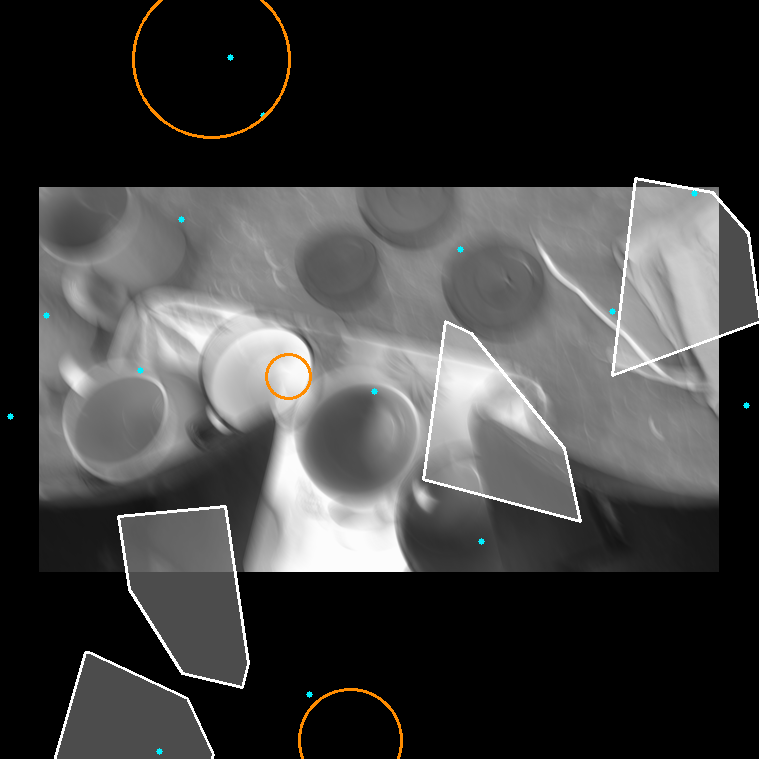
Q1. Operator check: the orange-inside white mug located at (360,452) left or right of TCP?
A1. left

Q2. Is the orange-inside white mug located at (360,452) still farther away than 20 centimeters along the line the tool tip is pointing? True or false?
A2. false

